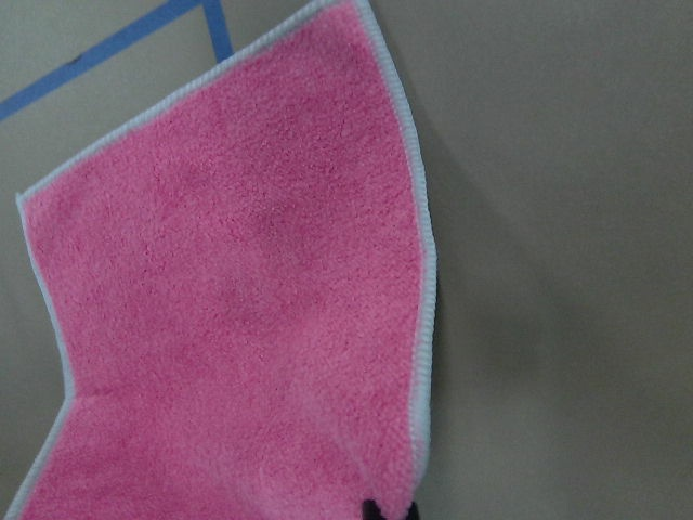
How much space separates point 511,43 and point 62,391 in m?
0.315

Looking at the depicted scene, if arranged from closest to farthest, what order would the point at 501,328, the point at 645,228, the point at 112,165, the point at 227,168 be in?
the point at 645,228 → the point at 501,328 → the point at 227,168 → the point at 112,165

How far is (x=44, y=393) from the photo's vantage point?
31.8 cm

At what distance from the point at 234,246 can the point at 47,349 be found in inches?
6.49

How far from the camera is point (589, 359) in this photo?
19.2cm

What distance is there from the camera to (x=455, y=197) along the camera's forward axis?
0.205 meters

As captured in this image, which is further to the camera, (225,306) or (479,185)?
(225,306)

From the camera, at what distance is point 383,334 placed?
0.195 meters

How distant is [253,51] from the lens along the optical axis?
0.755 ft

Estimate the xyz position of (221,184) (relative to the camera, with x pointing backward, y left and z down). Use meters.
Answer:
(-0.243, 0.061, -0.036)

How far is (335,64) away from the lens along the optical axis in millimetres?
215

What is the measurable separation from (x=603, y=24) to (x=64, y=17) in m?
0.274

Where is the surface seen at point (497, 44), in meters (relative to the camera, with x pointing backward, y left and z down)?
(-0.193, -0.058, -0.083)

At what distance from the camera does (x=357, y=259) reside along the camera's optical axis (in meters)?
0.215

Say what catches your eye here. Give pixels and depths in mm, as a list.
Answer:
- pink cloth [239,302]: 240 mm

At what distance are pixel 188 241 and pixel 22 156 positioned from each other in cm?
14.0

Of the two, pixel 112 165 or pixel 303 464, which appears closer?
pixel 303 464

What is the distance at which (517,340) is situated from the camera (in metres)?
0.201
